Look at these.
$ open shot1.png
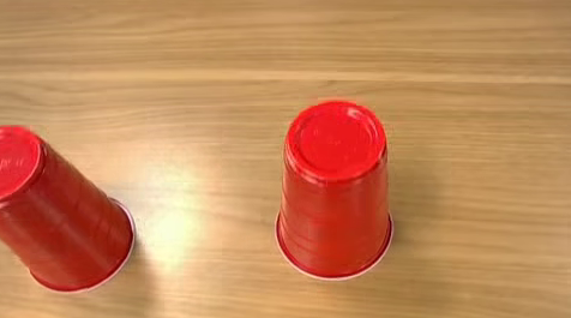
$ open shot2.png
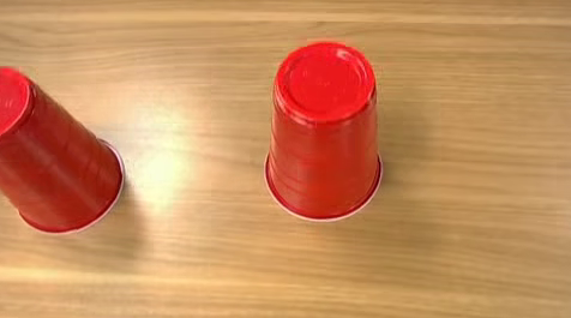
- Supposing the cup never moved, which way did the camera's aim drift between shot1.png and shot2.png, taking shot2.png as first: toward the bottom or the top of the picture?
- the top
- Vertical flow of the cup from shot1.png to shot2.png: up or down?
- up
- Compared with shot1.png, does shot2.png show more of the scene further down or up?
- down
